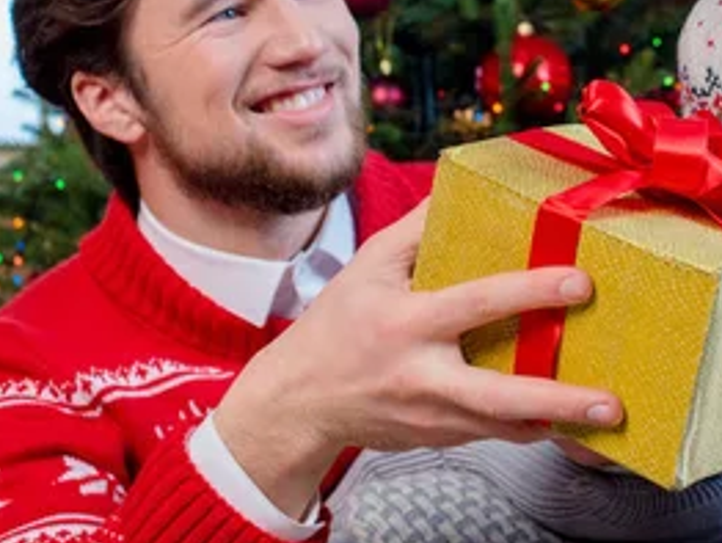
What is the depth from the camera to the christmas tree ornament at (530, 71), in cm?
240.6
